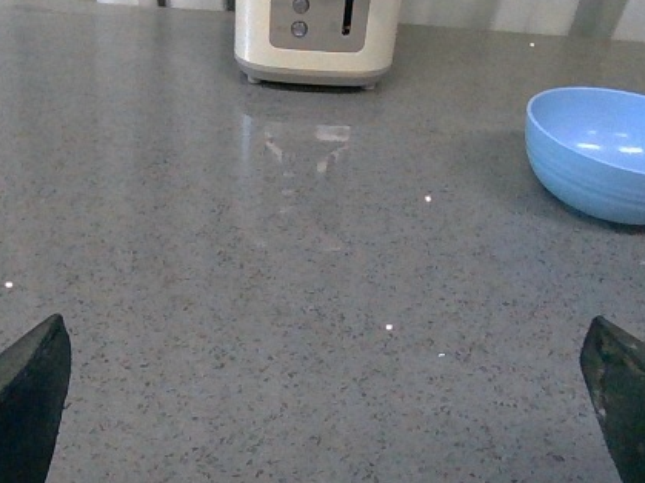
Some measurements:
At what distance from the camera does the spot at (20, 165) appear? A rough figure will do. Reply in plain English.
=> The spot at (20, 165) has a depth from the camera of 44 cm.
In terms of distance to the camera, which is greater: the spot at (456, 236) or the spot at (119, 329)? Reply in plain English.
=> Of the two, the spot at (456, 236) and the spot at (119, 329), the farther is the spot at (456, 236).
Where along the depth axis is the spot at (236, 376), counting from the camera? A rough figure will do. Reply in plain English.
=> The distance from the camera to the spot at (236, 376) is 29 cm.
